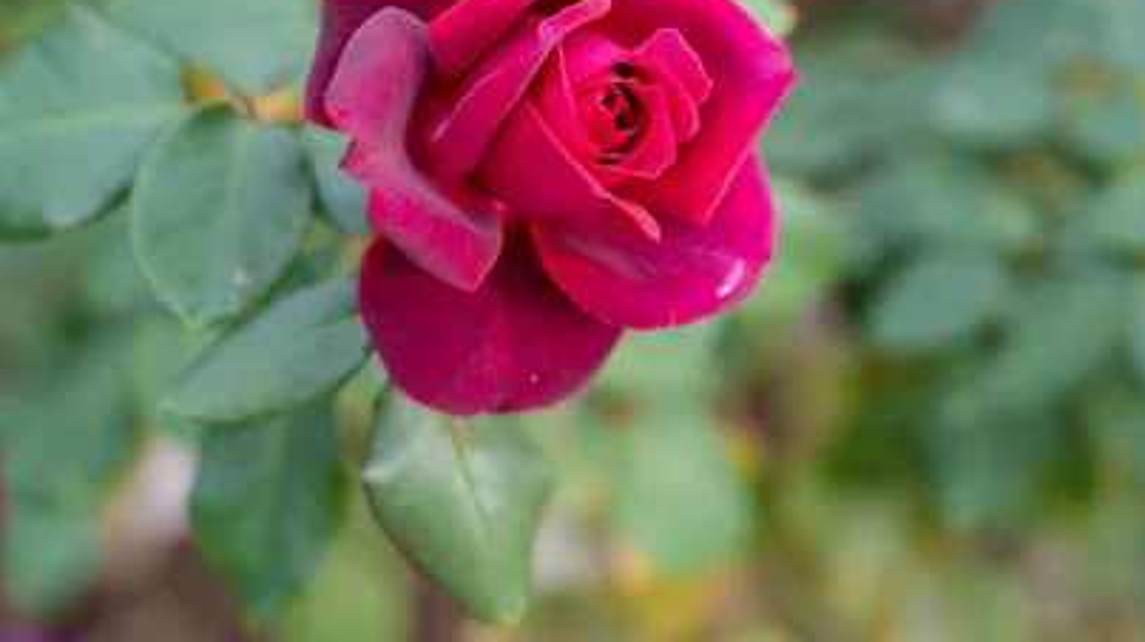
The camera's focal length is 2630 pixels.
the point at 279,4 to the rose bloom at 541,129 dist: 0.13 metres
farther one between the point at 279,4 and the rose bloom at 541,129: The point at 279,4
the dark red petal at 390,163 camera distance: 0.40 metres
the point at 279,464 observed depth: 0.49 metres
